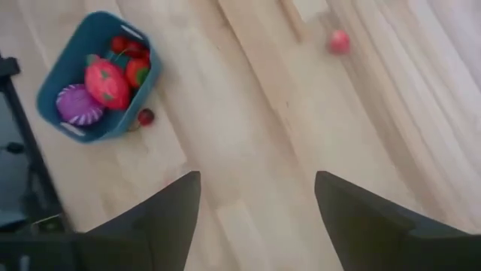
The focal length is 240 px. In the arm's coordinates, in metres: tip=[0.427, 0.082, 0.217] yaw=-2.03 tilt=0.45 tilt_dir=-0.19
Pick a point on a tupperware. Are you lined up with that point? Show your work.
Tupperware: pixel (73, 59)
Spot straight below the gripper: (268, 162)
Offset right in the image: about -0.252 m
Offset up in the image: about 0.135 m
Image right, in the arm's axes = (cos(yaw), sin(yaw)) = (cos(-2.03), sin(-2.03)) = (-0.443, -0.896)
Image up, in the arm's axes = (-sin(yaw), cos(yaw)) = (0.896, -0.443)
Move = offset right * image right + offset up * image up = -0.252 * (-0.443, -0.896) + 0.135 * (0.896, -0.443) = (0.233, 0.166) m
New position = tip + move = (0.427, 0.082) + (0.233, 0.166) = (0.660, 0.248) m
Distance to move = sqrt(0.233^2 + 0.166^2) = 0.286 m
Lined up (within 0.02 m)? 0.286 >= 0.02, so no
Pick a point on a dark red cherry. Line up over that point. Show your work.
Dark red cherry: pixel (145, 117)
Spot straight below the gripper: (268, 162)
Offset right in the image: about -0.166 m
Offset up in the image: about 0.062 m
Image right, in the arm's axes = (cos(yaw), sin(yaw)) = (cos(-2.03), sin(-2.03)) = (-0.443, -0.896)
Image up, in the arm's axes = (-sin(yaw), cos(yaw)) = (0.896, -0.443)
Move = offset right * image right + offset up * image up = -0.166 * (-0.443, -0.896) + 0.062 * (0.896, -0.443) = (0.129, 0.121) m
New position = tip + move = (0.427, 0.082) + (0.129, 0.121) = (0.556, 0.203) m
Distance to move = sqrt(0.129^2 + 0.121^2) = 0.177 m
Already lined up (within 0.02 m)? 0.177 >= 0.02, so no
